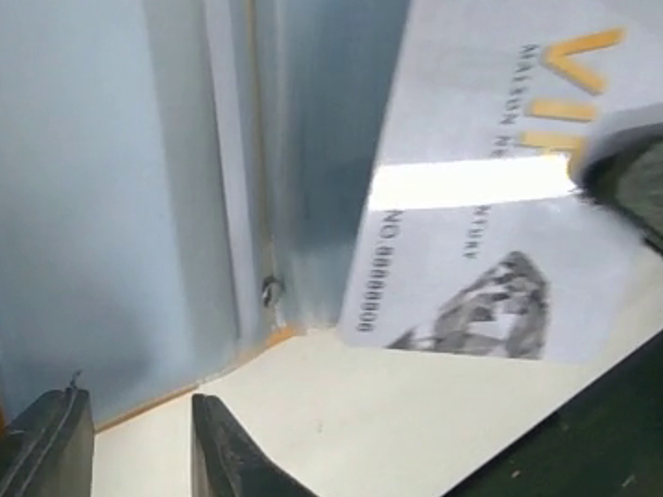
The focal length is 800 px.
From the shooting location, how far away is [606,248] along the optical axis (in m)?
0.159

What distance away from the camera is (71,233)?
14.4 centimetres

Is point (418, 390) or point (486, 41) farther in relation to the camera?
point (418, 390)

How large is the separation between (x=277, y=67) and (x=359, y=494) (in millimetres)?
137

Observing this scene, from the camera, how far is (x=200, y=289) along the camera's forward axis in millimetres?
167

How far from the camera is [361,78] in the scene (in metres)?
0.178

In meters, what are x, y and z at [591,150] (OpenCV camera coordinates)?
(0.043, -0.016, 0.150)

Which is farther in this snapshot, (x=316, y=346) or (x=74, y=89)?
(x=316, y=346)

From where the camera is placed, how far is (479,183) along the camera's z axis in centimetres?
14.7

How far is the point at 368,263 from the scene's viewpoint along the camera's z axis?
0.491ft

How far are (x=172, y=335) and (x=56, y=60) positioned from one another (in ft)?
0.200

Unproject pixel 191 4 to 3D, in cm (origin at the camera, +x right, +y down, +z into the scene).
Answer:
(-2.6, -4.5, 15.1)

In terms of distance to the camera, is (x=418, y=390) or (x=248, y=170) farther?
(x=418, y=390)

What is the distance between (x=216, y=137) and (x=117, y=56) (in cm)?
2.7

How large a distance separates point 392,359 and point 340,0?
0.344 feet

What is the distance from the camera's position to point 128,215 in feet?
0.496

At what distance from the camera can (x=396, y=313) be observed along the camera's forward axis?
15.5cm

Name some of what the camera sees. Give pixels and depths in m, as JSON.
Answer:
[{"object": "silver card", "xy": [536, 87], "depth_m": 0.142}, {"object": "open card holder", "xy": [80, 161], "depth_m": 0.142}]
